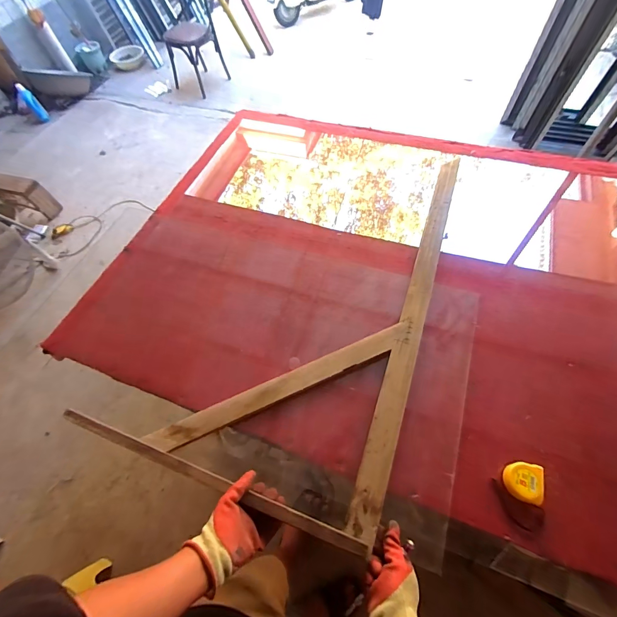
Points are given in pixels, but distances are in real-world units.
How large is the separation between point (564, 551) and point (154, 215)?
138.8cm

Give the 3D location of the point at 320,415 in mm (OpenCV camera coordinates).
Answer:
(29, 252, 768)

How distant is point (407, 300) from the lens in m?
0.87

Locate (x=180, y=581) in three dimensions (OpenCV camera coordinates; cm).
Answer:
(-18.7, 39.7, 47.4)

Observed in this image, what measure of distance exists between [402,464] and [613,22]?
2589 mm

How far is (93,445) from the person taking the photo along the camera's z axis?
65.09 inches

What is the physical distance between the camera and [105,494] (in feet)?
5.11

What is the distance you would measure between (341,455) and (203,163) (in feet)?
3.70

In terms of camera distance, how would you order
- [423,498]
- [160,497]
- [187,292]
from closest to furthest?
[423,498] → [187,292] → [160,497]

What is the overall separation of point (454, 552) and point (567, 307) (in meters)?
1.15

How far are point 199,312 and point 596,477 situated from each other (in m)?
0.98

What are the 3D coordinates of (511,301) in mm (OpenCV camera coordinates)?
(558, -19, 898)

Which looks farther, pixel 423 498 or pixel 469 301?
pixel 469 301

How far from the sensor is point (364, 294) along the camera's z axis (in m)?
0.93

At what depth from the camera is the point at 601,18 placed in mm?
1841

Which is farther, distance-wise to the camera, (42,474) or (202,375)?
(42,474)

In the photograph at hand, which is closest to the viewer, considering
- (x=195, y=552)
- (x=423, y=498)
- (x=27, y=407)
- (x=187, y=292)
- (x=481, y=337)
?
(x=195, y=552)

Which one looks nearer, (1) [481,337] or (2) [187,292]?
(1) [481,337]

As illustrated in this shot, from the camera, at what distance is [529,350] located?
81.6 cm

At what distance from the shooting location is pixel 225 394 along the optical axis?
0.83 meters

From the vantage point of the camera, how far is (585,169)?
4.051ft

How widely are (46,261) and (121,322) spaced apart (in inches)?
63.31

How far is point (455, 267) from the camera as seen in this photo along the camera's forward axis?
1008 millimetres
